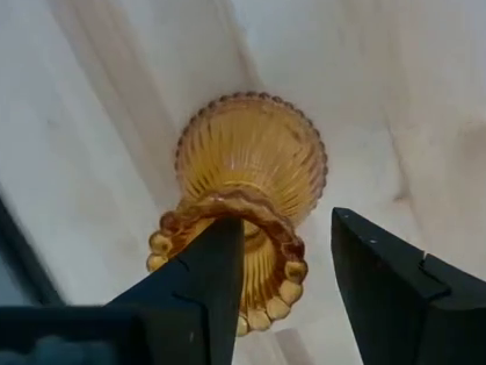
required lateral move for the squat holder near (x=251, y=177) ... left
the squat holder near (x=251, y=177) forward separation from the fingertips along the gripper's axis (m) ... 0.02
